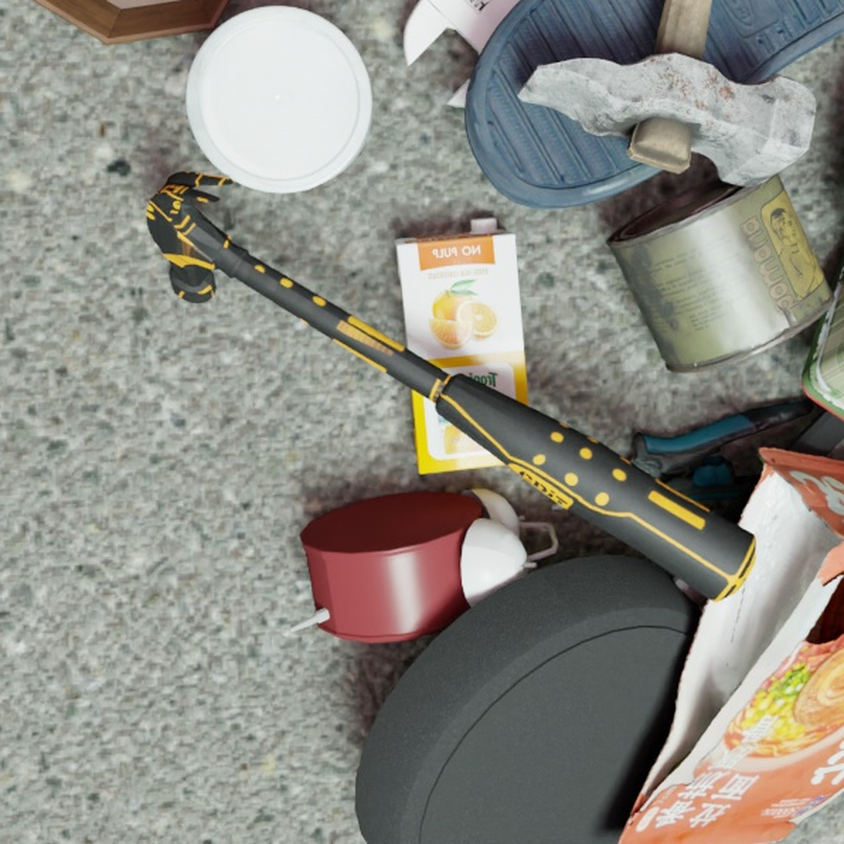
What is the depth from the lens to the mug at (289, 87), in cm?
60.6
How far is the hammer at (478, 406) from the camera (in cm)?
59.4
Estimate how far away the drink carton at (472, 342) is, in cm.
66.3
